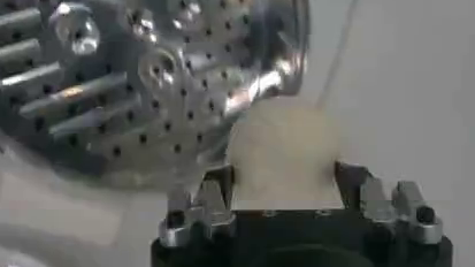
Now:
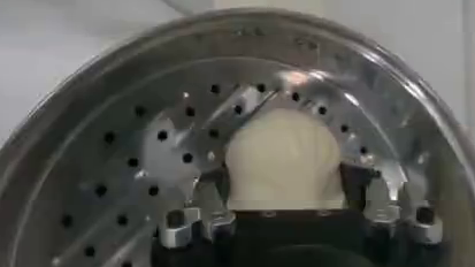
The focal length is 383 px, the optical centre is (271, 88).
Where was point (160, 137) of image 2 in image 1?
out of view
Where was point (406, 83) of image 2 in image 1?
out of view
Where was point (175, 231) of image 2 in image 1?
on the gripper
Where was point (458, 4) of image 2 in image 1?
out of view
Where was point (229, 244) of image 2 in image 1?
on the gripper
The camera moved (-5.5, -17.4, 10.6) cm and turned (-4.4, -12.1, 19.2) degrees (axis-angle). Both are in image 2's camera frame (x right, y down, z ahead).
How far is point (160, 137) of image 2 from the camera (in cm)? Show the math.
Match in image 1: out of view, so can't triangulate
Depth ≈ 25.4 cm
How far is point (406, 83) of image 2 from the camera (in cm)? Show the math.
Match in image 1: out of view, so can't triangulate
Depth ≈ 24.6 cm
